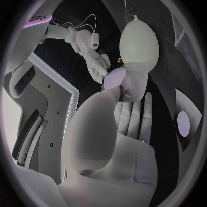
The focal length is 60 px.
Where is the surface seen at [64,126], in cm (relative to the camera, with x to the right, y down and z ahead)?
(-102.0, 47.2, 125.9)

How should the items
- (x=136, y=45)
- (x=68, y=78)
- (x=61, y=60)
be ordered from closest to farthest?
(x=136, y=45)
(x=61, y=60)
(x=68, y=78)

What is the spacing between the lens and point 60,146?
1021 mm

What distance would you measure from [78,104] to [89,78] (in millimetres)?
710

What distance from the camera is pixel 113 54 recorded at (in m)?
1.049

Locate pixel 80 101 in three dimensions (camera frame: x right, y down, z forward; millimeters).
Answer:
(-691, -42, 1662)

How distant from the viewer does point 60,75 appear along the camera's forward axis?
4.593 feet

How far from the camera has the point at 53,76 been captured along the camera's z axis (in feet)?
4.054

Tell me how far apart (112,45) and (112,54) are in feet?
0.534

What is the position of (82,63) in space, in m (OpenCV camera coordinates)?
(-0.495, -0.734, 1.182)

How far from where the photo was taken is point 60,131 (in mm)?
1161

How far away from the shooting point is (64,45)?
0.826m

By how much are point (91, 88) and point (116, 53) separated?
0.868 m

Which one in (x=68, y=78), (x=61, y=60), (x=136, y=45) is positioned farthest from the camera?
(x=68, y=78)

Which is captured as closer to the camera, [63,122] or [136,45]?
[136,45]

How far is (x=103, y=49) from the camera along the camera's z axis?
1011 millimetres

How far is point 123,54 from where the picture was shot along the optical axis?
17.0 cm

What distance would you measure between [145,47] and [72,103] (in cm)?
184.9

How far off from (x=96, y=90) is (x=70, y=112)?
94.7 cm

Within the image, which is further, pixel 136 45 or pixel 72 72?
pixel 72 72

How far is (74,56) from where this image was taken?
1041mm

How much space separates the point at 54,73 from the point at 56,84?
0.959ft

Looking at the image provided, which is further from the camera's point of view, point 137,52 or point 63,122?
point 63,122
